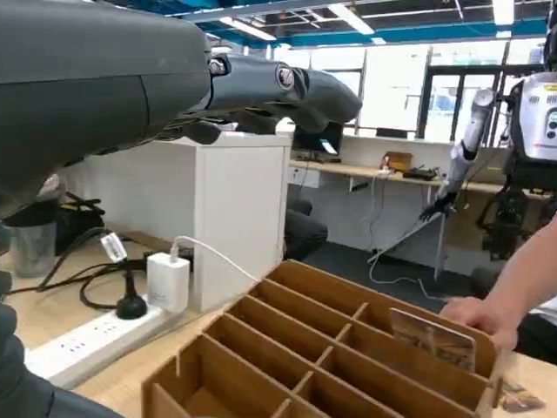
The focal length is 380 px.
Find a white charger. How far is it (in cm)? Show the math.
Pixel: (168, 270)
Endpoints: (168, 254), (168, 311)
Span in the image = 311 - 254 = 57 px
Actual span ~ 7.0 cm
Distance from the camera = focal length * actual span / span in the image = 380 * 7.0 / 57 = 46.7 cm
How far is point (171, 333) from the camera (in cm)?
47.5
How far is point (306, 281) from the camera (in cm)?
35.0
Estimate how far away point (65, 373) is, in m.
0.36
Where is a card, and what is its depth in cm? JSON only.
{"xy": [445, 343], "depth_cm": 24.0}
